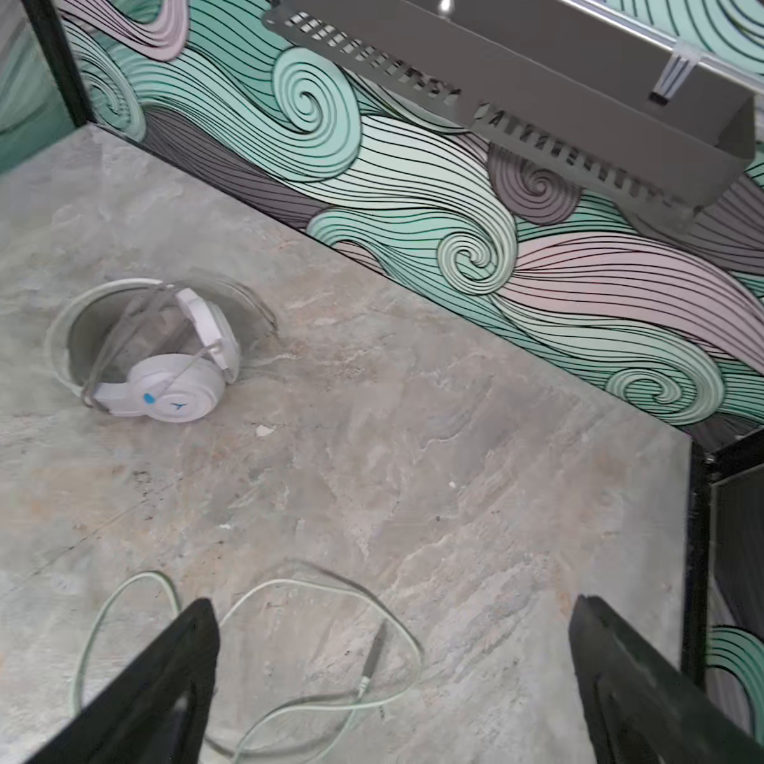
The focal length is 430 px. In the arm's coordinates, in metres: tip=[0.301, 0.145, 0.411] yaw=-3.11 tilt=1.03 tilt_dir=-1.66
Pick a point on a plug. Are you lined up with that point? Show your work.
Plug: pixel (372, 654)
Going straight down, the gripper lands at: (310, 652)
Offset right in the picture ~ 0.064 m
Offset up in the picture ~ -0.002 m
Picture right, in the arm's axes = (cos(yaw), sin(yaw)) = (cos(-3.11), sin(-3.11)) = (-1.000, -0.032)
Picture up, in the arm's axes = (-sin(yaw), cos(yaw)) = (0.032, -1.000)
Move = offset right * picture right + offset up * picture up = 0.064 * (-1.000, -0.032) + (-0.002) * (0.032, -1.000) = (-0.064, 0.000) m
Target = tip + move = (0.301, 0.145) + (-0.064, 0.000) = (0.237, 0.145) m
Length of the move = sqrt((-0.064)**2 + 0.000**2) = 0.064 m
Lined up (within 0.02 m)? 0.064 >= 0.02, so no
